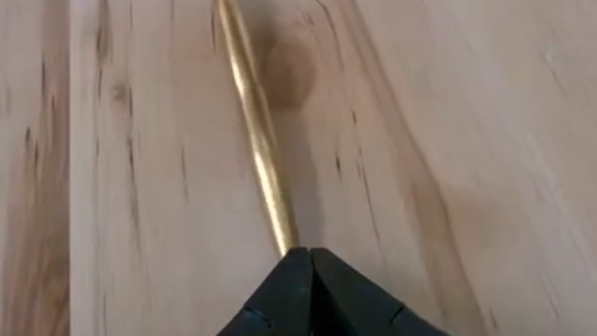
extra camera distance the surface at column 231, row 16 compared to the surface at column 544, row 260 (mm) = 32
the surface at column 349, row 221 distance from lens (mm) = 123
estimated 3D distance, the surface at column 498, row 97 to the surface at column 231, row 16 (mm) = 87
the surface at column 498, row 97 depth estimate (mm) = 145
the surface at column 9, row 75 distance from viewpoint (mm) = 138
